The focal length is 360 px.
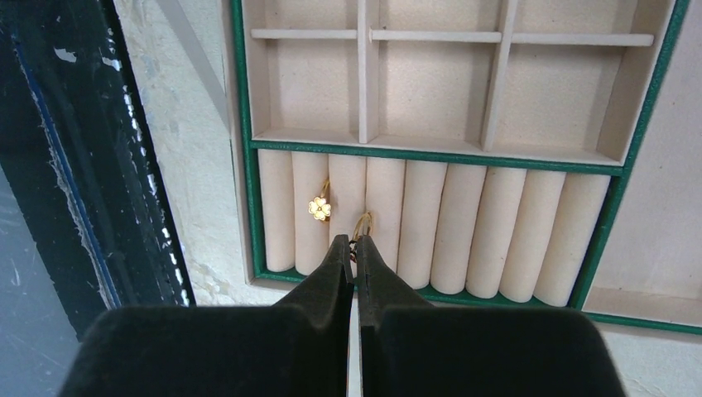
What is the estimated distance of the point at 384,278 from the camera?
0.315ft

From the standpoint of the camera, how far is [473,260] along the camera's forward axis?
15.9cm

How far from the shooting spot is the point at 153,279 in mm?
265

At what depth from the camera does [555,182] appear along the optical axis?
0.452 ft

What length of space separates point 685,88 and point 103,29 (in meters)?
0.278

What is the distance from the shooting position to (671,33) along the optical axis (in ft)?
0.369

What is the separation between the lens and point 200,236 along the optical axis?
0.811ft

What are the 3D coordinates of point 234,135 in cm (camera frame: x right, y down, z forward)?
(-5.0, -2.8, 14.5)

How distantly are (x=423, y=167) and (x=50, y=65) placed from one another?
23.1 cm

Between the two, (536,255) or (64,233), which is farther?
(64,233)

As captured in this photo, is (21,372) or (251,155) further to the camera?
(21,372)

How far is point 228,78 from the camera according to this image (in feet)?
0.452

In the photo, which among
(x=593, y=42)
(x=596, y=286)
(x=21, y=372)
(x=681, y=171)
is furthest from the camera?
(x=21, y=372)

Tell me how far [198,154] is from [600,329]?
23.2cm

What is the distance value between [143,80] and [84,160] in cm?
7.3

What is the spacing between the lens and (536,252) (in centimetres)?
15.1

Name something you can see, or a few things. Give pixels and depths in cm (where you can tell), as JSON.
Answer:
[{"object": "gold ring", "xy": [362, 223]}, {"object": "flower ring", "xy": [319, 208]}, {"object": "green box", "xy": [455, 157], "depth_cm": 13.7}]

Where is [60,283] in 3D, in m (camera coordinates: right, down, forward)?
(-0.231, 0.061, 0.277)
